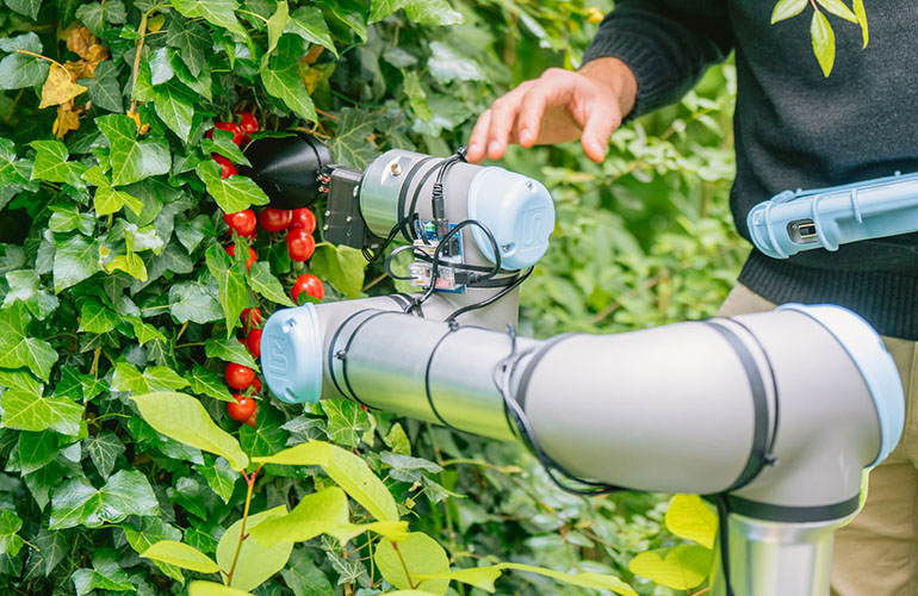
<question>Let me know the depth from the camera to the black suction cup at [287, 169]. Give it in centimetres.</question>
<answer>~106.0 centimetres</answer>
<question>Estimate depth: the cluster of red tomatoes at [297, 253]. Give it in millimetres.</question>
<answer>~1123 millimetres</answer>
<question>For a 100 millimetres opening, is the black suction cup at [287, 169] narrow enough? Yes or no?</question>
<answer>yes</answer>
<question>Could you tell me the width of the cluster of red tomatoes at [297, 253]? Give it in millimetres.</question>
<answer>~80 millimetres</answer>
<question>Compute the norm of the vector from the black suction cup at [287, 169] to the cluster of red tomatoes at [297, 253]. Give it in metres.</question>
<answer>~0.091 metres</answer>
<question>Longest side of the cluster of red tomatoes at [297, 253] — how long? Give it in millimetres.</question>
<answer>~264 millimetres</answer>
